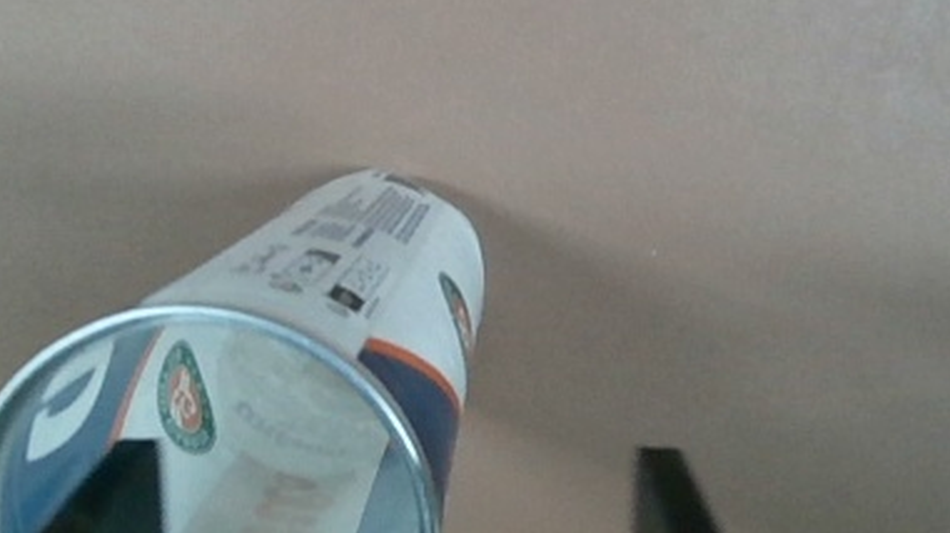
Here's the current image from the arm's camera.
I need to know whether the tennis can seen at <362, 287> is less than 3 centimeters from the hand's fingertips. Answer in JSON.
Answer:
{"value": false}
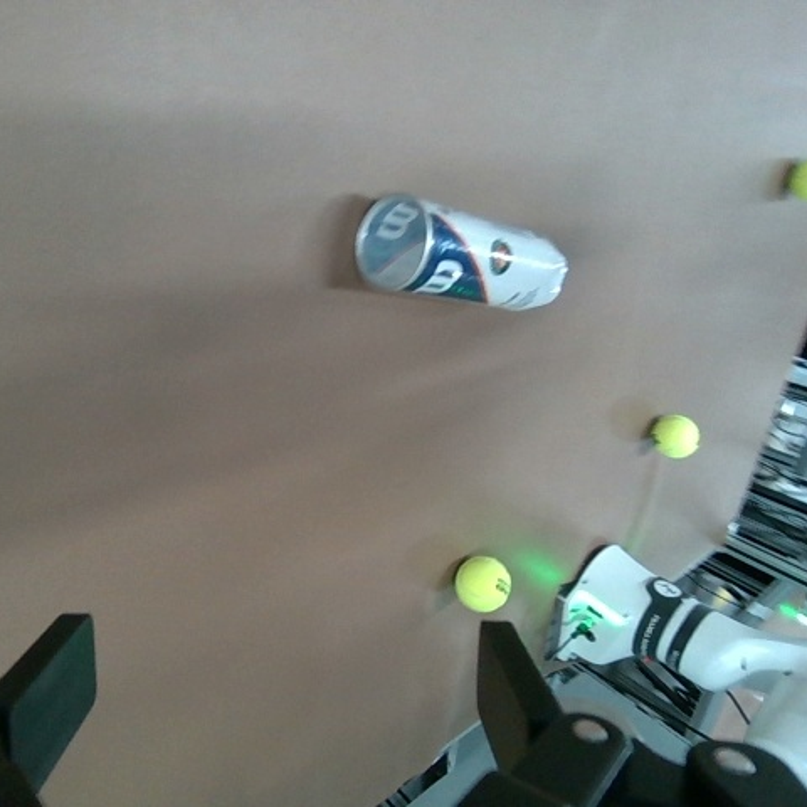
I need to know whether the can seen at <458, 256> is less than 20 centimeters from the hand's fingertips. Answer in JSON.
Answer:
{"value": false}
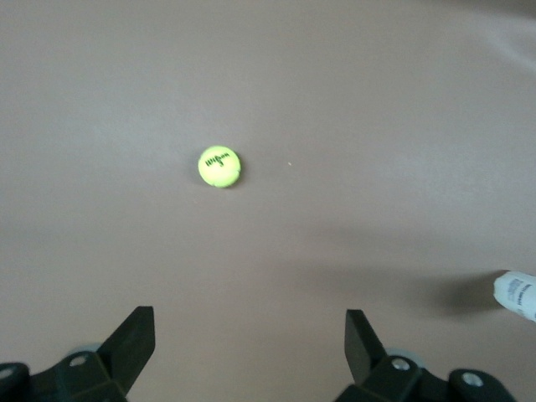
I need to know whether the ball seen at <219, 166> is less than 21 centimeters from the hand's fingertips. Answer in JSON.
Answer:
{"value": false}
